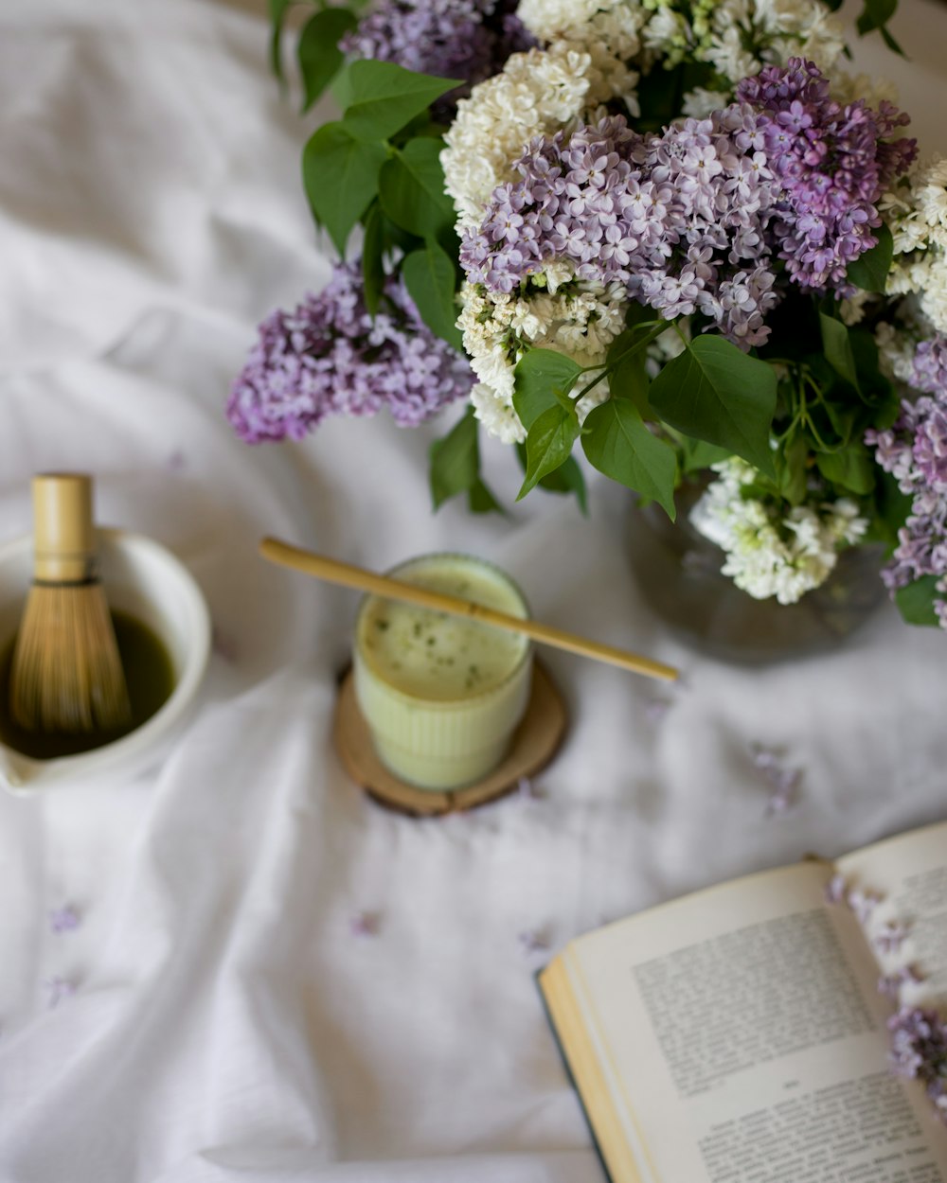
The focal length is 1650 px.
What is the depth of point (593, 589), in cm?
79.2
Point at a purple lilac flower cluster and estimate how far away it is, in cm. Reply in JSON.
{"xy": [702, 203], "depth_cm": 48.8}
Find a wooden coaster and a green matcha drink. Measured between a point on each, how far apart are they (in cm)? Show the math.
Wooden coaster: at (435, 803), depth ≈ 72.9 cm
Green matcha drink: at (443, 676), depth ≈ 68.6 cm
Gap across the image ≈ 5.9 cm
Depth gap = 72.9 − 68.6 = 4.3 cm
Straight-line distance = √(gap across the image² + depth gap²) = √(5.9² + 4.3²) = 7.3 cm
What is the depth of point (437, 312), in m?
0.564
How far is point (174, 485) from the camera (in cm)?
77.9
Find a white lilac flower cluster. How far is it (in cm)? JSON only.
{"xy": [773, 535], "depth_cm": 58.4}
